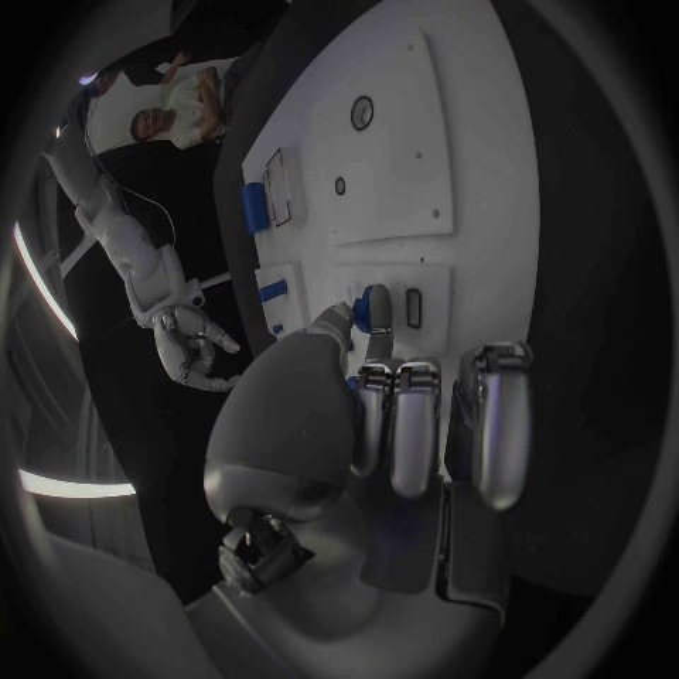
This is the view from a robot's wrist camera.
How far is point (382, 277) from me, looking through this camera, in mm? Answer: Point (382, 277) sits about 145 millimeters away.
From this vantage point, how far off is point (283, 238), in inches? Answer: Estimated at 9.8 inches.
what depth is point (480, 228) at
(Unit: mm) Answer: 89 millimeters or so.
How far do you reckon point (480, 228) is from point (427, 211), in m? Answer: My estimate is 0.033 meters.
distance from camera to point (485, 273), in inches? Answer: Depth: 3.8 inches.
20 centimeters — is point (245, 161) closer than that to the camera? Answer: no
